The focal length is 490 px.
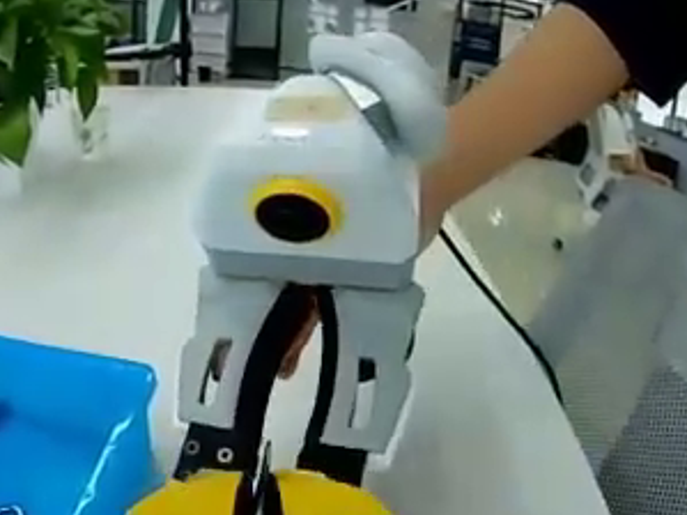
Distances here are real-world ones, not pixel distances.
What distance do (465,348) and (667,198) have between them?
0.657 feet

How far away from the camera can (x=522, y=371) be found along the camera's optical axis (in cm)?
34.3

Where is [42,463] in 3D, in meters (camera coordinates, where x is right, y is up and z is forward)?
(-0.152, -0.110, 0.200)

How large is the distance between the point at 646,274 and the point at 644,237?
0.029 meters

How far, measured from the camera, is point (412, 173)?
0.165m

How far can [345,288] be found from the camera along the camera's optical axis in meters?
0.178

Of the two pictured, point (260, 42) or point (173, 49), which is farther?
point (260, 42)

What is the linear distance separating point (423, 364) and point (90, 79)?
1.665 ft

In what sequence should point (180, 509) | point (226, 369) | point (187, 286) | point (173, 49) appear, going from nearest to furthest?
point (180, 509) → point (226, 369) → point (187, 286) → point (173, 49)

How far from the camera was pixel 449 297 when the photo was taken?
1.422ft

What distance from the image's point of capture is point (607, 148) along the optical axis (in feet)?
7.135

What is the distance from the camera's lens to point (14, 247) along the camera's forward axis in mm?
403

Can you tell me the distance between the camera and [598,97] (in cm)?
26.9

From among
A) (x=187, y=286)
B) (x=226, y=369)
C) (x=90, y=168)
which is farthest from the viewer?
(x=90, y=168)

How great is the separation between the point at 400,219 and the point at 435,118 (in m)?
0.035

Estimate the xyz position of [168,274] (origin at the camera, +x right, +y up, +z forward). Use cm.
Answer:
(-15.1, -1.5, 40.3)

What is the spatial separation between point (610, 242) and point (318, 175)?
0.316 m

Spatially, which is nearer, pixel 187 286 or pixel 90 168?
pixel 187 286

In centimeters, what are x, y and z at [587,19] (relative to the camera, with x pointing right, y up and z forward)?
(16.2, 14.7, 25.5)

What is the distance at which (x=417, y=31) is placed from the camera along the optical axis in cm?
561.2

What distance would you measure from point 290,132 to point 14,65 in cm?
44.6

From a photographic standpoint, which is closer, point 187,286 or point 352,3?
point 187,286

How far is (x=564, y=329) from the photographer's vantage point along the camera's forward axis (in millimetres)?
375
